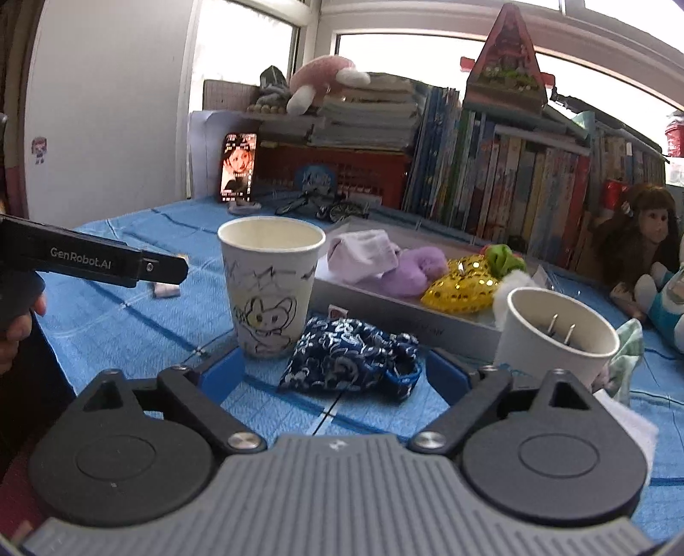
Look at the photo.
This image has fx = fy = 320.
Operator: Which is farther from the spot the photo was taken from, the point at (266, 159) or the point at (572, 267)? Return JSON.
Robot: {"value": "point at (266, 159)"}
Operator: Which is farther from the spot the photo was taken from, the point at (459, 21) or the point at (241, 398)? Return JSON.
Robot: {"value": "point at (459, 21)"}
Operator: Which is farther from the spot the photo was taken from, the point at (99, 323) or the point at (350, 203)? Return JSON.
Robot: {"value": "point at (350, 203)"}
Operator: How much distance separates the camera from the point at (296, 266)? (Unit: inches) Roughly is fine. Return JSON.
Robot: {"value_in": 8}
